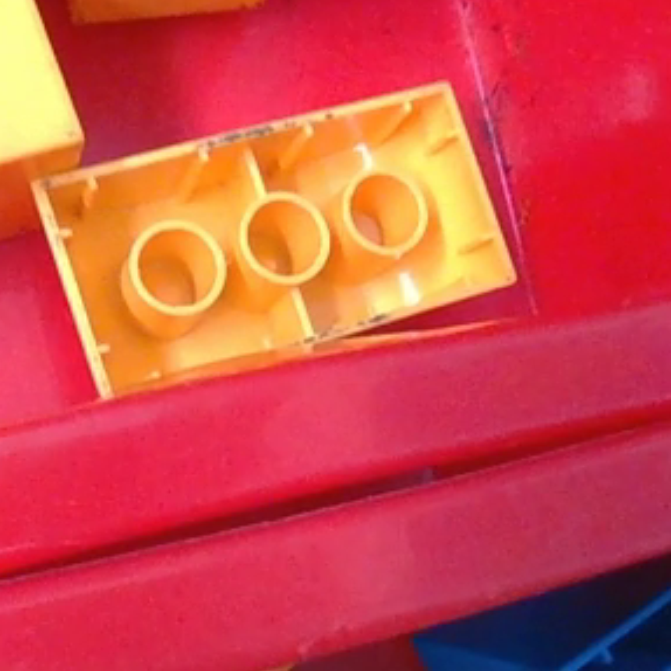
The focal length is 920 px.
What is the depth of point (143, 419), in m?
0.064
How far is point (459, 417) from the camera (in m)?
0.070
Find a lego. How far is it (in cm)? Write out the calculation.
Position in the image: (349, 213)
Opposite edges: (69, 290), (484, 186)
Span in pixels = √((484 - 69)² + (290 - 186)²) = 428 px
Real span ≈ 6.3 cm
Distance = focal length × real span / span in pixels = 920 × 6.3 / 428 = 13.5 cm
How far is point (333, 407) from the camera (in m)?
0.067
